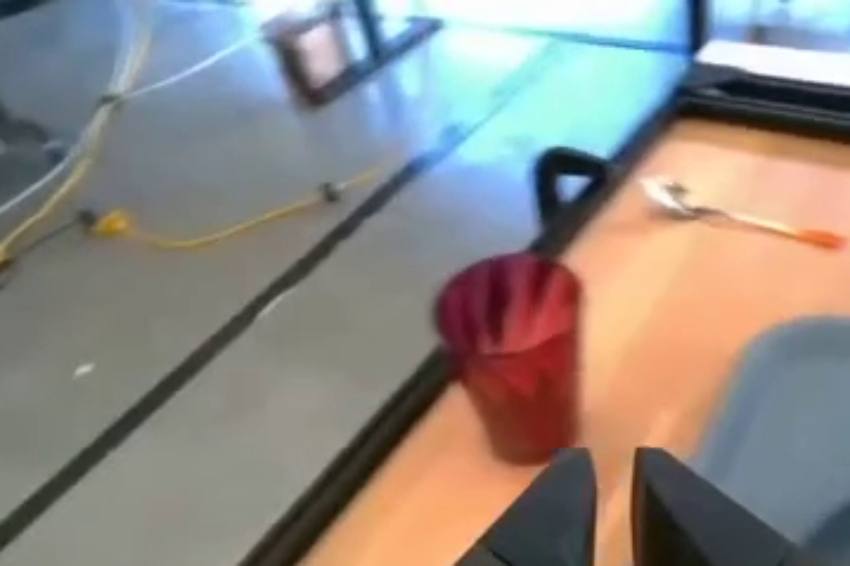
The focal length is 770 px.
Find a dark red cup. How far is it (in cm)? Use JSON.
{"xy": [512, 299], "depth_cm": 48.7}
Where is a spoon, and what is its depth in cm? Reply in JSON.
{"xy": [664, 190], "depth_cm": 69.4}
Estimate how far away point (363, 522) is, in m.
0.493
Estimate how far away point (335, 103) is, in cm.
295.7
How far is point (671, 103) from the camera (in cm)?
79.9
